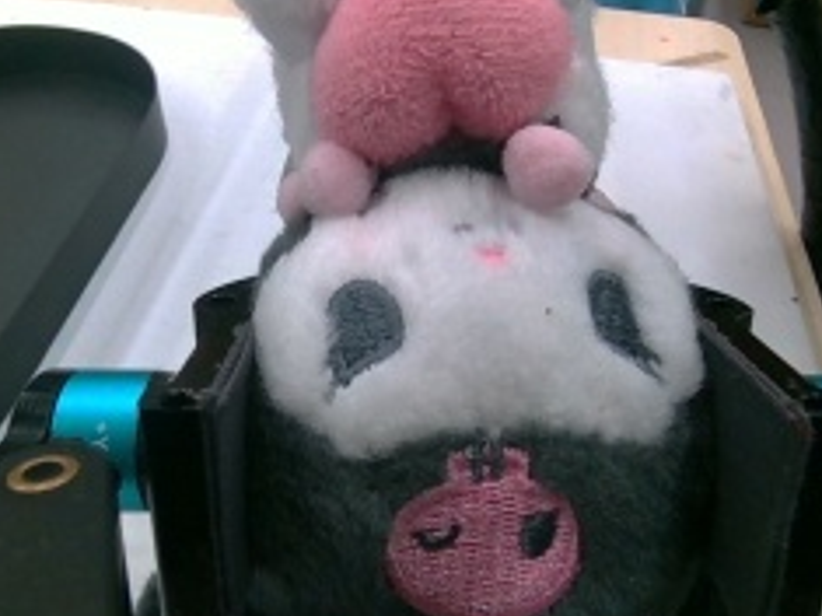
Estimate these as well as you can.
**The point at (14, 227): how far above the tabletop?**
0.0 in

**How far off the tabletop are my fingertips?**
5.7 in

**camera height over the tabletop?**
9.1 in

